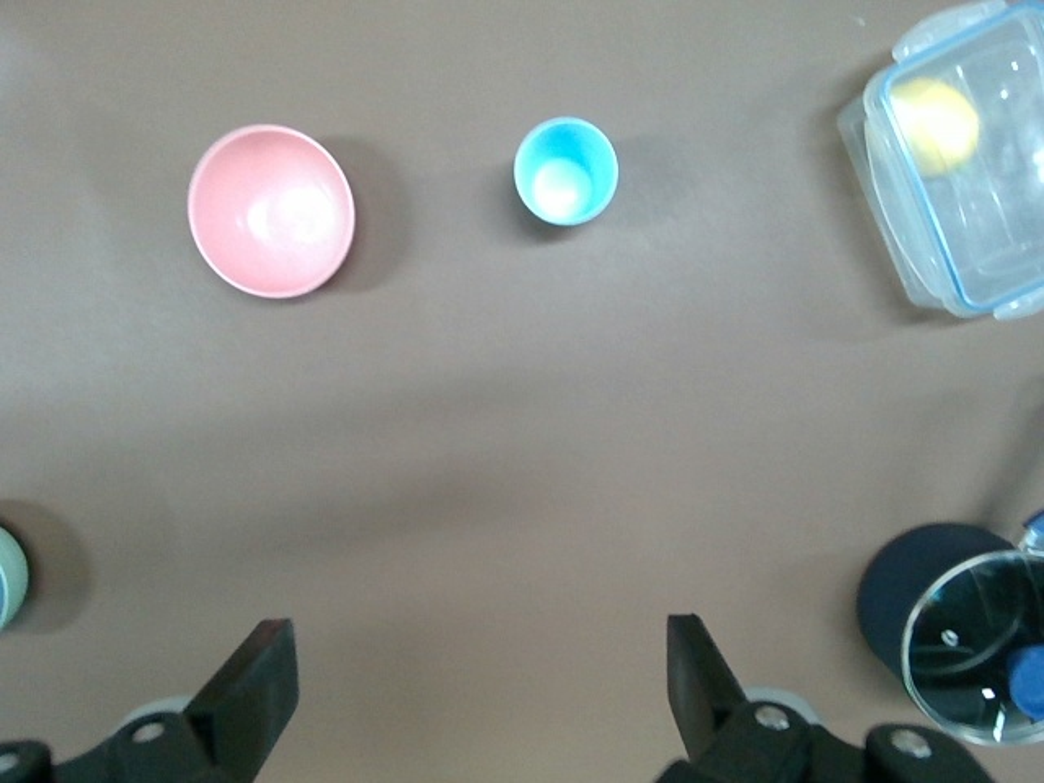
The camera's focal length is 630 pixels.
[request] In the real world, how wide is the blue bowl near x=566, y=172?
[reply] About 8.2 centimetres.
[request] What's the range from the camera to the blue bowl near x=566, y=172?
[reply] About 54.7 centimetres.
